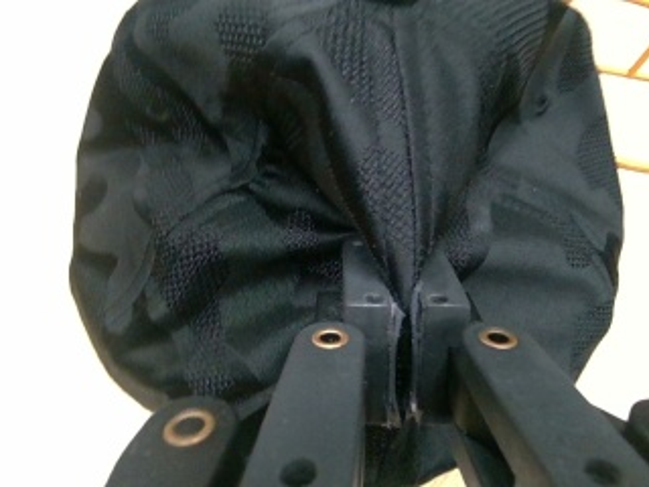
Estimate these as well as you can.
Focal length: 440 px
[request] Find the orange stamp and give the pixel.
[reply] I can't tell, because I don't see any orange stamp.
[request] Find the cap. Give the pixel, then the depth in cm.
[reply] (349, 153), 9.3 cm
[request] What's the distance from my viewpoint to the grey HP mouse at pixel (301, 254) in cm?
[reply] I'd need a view that shows the grey HP mouse, and this one doesn't.
